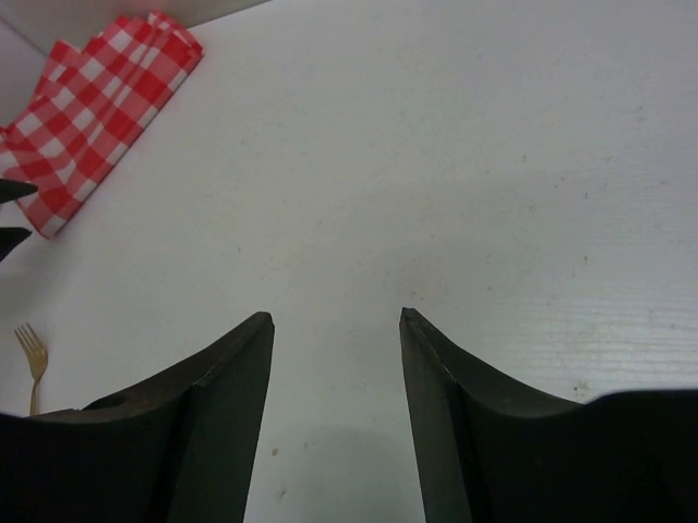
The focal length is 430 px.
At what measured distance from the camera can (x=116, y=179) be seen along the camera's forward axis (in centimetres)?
50.9

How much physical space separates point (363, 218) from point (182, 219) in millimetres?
200

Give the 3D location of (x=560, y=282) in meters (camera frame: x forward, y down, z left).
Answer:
(0.264, 0.011, -0.128)

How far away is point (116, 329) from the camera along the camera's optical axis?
1.352 feet

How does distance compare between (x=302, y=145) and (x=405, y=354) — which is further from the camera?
(x=302, y=145)

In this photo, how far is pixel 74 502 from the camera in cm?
4.9

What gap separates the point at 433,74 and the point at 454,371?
33.7cm

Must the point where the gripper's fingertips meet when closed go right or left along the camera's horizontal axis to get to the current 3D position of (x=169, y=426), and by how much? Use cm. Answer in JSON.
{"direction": "left", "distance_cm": 2.3}

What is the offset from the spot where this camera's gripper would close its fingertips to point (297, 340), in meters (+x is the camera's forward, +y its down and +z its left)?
(0.176, 0.038, 0.035)

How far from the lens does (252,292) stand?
1.178 ft

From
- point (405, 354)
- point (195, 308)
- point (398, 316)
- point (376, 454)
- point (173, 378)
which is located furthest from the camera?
point (195, 308)

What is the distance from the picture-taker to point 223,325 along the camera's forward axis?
360 millimetres

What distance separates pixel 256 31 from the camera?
507mm

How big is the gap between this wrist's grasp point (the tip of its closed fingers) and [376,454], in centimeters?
15.9

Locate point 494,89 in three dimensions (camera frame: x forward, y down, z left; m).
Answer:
(0.336, -0.137, -0.112)

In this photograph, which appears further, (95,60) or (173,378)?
(95,60)

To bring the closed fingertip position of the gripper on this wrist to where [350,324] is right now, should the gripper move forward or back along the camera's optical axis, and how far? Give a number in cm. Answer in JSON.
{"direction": "forward", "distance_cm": 16.3}

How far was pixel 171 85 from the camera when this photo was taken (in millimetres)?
521

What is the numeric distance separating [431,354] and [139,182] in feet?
1.58

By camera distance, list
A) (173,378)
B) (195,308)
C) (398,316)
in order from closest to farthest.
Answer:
(173,378) → (398,316) → (195,308)

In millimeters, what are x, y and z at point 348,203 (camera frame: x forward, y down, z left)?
(350, -50, 2)

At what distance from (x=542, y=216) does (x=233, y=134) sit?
1.027 feet

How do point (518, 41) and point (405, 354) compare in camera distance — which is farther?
point (518, 41)

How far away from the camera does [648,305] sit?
24.0 cm

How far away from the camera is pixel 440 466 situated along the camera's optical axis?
83mm

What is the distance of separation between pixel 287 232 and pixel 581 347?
9.21 inches
